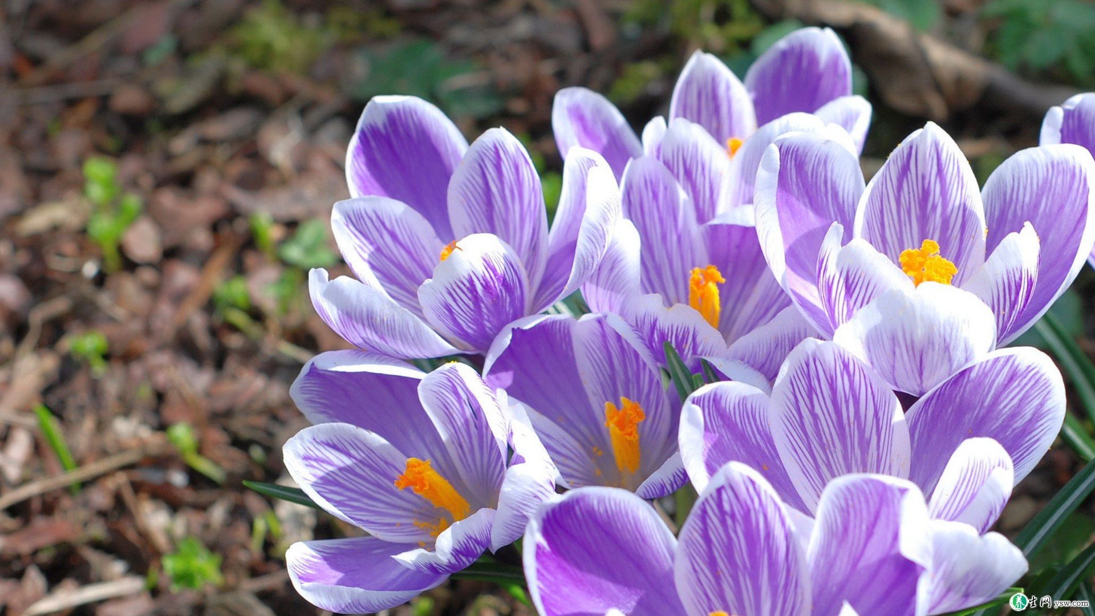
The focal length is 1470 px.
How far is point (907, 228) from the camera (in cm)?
23.2
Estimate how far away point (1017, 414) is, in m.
0.208
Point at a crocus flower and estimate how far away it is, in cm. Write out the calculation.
Location: (760, 555)
Opposite edges: (528, 550), (1023, 559)
Size in the image = √((1023 - 528)² + (559 - 550)²) = 495 px
Physical size ≈ 6.7 cm
Depth = focal length × physical size / size in the image = 1470 × 6.7 / 495 = 19.9 cm
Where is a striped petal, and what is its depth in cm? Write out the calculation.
Location: (835, 420)
Opposite edges: (792, 352), (877, 473)
Size in the image = √((877 - 792)² + (473 - 352)²) = 148 px
Physical size ≈ 2.1 cm
Depth = focal length × physical size / size in the image = 1470 × 2.1 / 148 = 20.9 cm
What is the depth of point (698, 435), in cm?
20.7
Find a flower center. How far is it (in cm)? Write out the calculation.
Location: (624, 432)
Opposite edges: (621, 398), (628, 471)
Size in the image = √((628 - 621)² + (471 - 398)²) = 73 px
Physical size ≈ 1.2 cm
Depth = focal length × physical size / size in the image = 1470 × 1.2 / 73 = 24.2 cm
